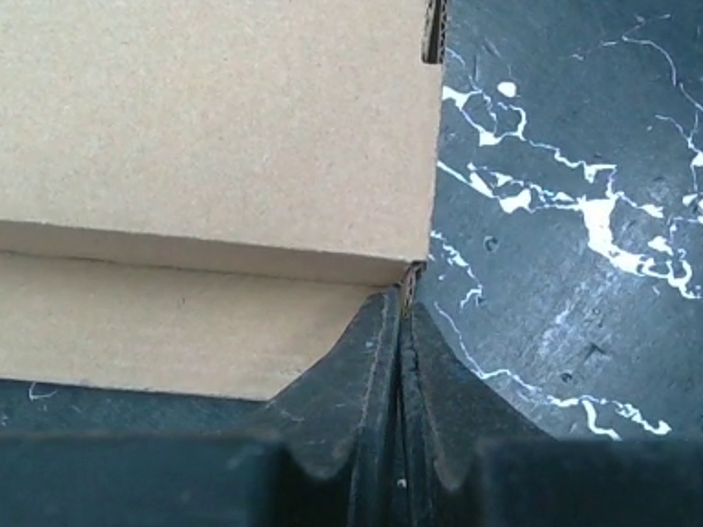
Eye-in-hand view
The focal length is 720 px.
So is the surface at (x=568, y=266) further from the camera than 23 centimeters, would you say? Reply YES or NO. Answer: NO
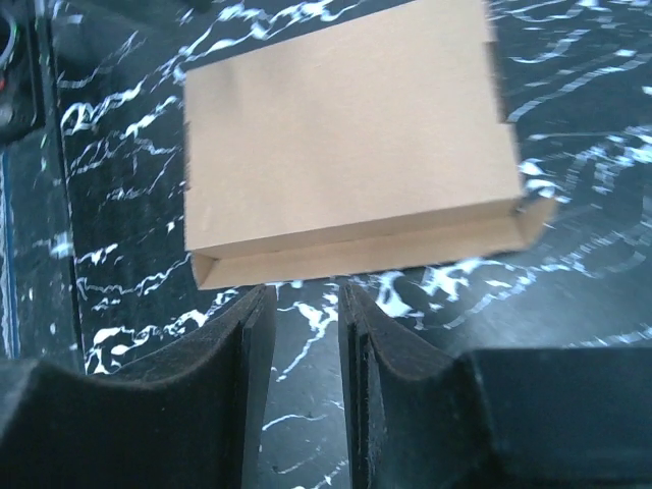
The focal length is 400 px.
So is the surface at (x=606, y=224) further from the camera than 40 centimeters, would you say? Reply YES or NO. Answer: NO
